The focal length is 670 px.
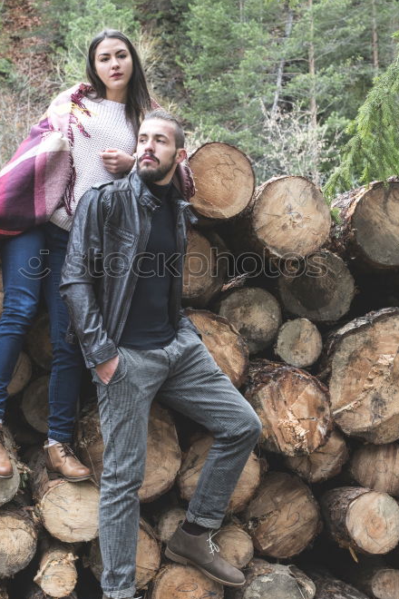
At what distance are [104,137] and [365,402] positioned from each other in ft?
6.18

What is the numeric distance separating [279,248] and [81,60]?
41.2 feet

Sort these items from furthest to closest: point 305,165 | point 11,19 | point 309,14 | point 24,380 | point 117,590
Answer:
1. point 11,19
2. point 309,14
3. point 305,165
4. point 24,380
5. point 117,590

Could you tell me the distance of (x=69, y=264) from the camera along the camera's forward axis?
2.73 meters

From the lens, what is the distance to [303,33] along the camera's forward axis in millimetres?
16510

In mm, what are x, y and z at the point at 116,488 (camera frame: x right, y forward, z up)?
(-339, 2758, -768)

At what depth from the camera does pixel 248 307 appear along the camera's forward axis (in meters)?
3.64

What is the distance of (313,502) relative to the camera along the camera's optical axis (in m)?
3.56

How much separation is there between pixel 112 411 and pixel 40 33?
64.5 ft

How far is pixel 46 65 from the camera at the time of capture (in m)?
19.4

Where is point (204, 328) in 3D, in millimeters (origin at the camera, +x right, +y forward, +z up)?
(24, 3384, -142)

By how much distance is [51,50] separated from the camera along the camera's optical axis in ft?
65.5

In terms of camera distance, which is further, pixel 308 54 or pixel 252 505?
pixel 308 54

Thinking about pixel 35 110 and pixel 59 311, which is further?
pixel 35 110

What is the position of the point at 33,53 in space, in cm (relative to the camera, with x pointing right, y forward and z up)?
(-511, 2006, 756)

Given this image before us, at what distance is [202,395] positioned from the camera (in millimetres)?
3002

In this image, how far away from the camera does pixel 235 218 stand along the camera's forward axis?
11.3ft

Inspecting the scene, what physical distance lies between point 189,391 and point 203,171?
3.68 feet

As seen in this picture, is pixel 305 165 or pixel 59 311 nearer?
pixel 59 311

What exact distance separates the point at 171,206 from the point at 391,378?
151 cm

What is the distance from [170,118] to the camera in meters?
2.90

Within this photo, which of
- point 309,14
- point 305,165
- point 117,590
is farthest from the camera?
point 309,14

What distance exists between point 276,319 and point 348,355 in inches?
16.6
